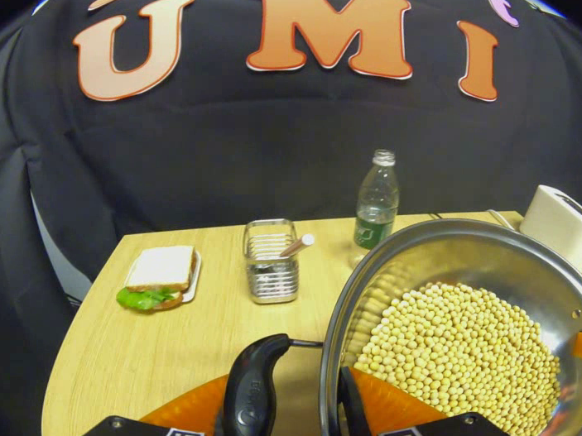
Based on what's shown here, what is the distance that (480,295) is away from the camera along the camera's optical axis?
18.6 cm

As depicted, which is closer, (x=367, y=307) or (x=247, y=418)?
(x=247, y=418)

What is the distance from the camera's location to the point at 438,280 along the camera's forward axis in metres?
0.197

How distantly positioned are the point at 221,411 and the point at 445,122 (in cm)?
66.7

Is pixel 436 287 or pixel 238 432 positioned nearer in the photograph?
pixel 238 432

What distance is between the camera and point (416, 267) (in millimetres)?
184

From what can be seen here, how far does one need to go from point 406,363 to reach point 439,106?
58.5 centimetres

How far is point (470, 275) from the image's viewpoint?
0.640 feet

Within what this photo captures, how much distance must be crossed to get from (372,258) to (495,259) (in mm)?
139

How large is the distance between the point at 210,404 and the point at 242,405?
1.5cm

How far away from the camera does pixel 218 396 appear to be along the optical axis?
8.5 centimetres

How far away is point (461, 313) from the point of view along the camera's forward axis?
0.569 ft

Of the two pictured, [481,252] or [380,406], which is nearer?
[380,406]

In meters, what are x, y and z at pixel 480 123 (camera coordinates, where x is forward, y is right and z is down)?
(0.490, 0.461, -0.280)

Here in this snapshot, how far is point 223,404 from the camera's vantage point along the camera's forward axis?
77 mm

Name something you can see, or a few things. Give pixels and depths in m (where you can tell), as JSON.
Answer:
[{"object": "plate", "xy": [190, 289]}, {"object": "steel pot", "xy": [503, 275], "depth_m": 0.183}, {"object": "wire basket", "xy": [270, 261]}, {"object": "wooden table", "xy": [147, 356]}]

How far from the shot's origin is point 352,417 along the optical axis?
69mm

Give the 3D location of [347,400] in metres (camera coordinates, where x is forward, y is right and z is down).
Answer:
(0.083, 0.024, 0.085)
